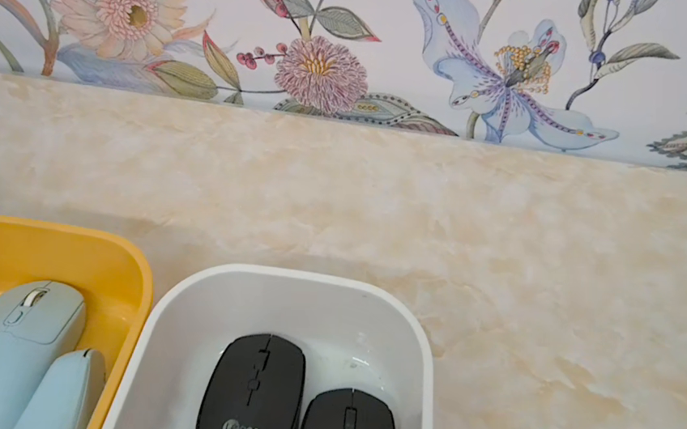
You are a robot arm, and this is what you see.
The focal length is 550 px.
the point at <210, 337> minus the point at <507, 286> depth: -5.7 cm.
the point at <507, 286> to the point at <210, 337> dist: 22.4 cm.
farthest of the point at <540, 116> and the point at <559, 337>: The point at <540, 116>.
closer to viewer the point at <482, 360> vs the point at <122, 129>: The point at <482, 360>.
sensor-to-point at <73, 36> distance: 54.3 cm.
